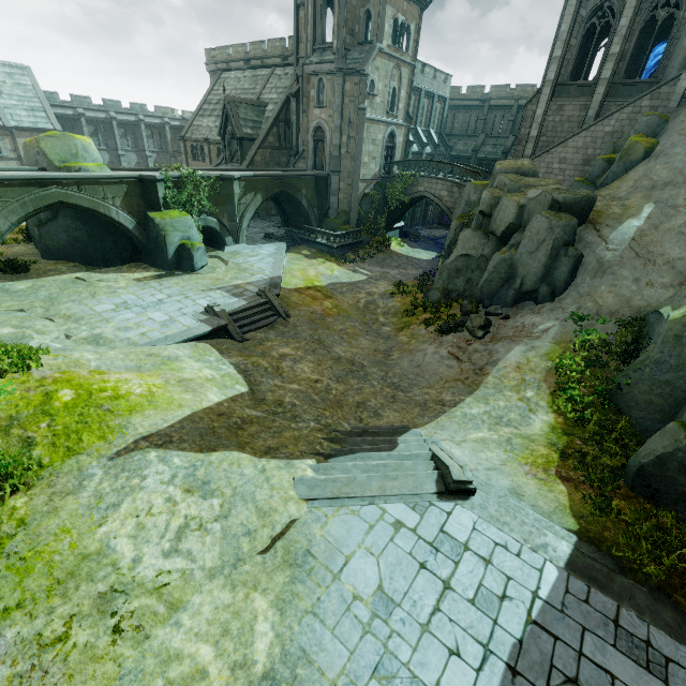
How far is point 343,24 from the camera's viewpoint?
25.9 meters

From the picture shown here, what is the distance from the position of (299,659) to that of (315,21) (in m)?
37.9

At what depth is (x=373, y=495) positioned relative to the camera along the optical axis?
806 centimetres

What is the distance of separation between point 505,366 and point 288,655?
463 inches

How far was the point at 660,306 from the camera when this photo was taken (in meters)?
12.3

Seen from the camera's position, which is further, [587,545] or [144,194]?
[144,194]

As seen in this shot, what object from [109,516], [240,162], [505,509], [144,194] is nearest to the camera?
[109,516]

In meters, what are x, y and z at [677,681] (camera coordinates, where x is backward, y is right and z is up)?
(-5.54, 5.41, -5.46)

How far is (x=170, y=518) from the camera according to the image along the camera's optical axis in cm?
682

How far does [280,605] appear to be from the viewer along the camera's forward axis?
6.06 m

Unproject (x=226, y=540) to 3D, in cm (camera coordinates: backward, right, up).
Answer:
(-678, -230, -391)

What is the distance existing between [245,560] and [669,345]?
1274 centimetres

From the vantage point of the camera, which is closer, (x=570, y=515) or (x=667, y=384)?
(x=570, y=515)

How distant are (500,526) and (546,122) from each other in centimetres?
2963

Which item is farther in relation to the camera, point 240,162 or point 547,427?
point 240,162

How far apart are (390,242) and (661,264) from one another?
21268 mm

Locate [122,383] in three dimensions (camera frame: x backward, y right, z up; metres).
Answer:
(-10.05, -6.46, -1.18)

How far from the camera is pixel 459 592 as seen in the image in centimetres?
645

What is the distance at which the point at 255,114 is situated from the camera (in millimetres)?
32844

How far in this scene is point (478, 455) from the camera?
10406mm

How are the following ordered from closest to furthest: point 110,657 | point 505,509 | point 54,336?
point 110,657 < point 505,509 < point 54,336

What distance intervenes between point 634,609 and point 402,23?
37380 mm

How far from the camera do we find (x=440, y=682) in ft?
17.5
